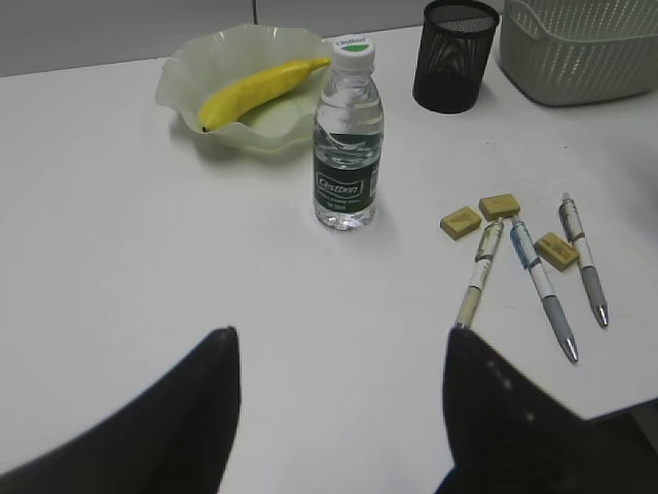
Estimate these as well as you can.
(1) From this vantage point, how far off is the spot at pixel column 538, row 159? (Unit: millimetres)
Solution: 541 millimetres
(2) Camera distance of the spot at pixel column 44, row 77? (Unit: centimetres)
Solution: 62.8 centimetres
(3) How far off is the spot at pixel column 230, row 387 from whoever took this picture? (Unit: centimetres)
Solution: 10.9 centimetres
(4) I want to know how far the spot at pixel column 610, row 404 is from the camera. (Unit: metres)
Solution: 0.363 metres
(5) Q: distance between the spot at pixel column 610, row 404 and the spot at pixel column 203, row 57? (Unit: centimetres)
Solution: 52.8 centimetres
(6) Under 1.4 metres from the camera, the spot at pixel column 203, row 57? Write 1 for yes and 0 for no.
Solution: 1
